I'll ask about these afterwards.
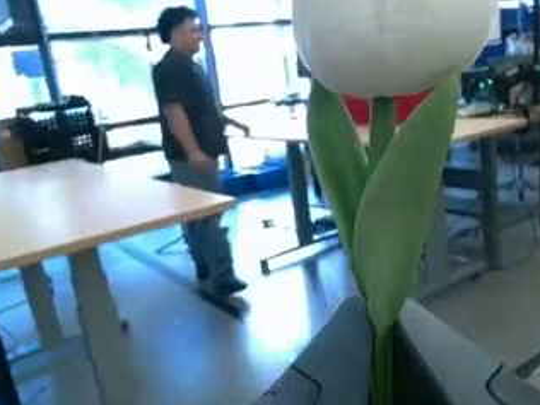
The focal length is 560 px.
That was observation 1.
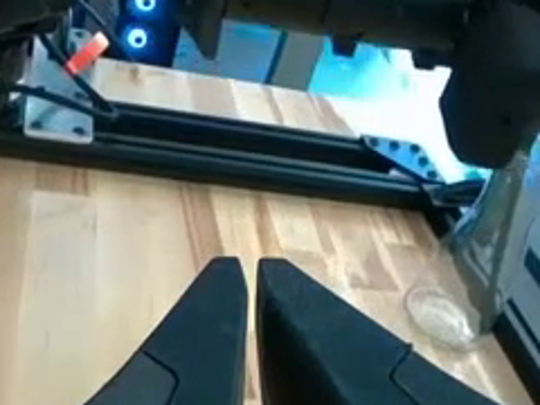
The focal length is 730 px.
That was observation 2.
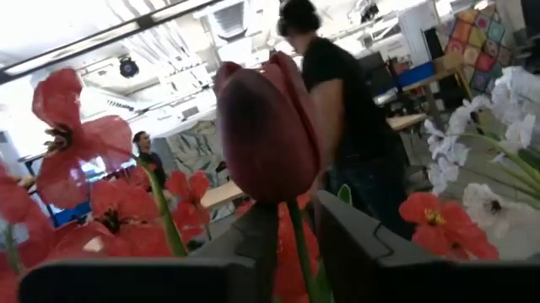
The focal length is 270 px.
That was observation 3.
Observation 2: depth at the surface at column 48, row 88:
55 cm
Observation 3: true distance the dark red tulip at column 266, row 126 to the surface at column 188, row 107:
494 cm
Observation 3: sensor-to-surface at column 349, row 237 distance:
7 cm
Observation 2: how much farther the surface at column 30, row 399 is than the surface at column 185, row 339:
28 cm
